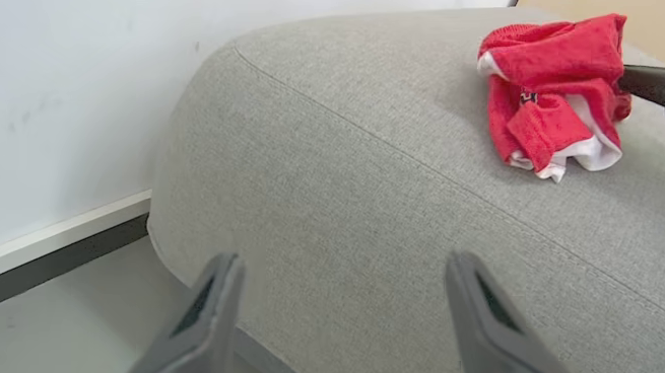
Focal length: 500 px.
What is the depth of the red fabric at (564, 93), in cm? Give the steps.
Real size ≈ 8.9 cm
Edges: (488, 101), (617, 88)
Size in pixels = √((617 - 488)² + (101 - 88)²) = 130 px
Depth = focal length · real size / size in pixels = 500 · 8.9 / 130 = 34.2 cm
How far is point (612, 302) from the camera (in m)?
0.298
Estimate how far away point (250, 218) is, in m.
0.402
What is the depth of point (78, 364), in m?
0.472
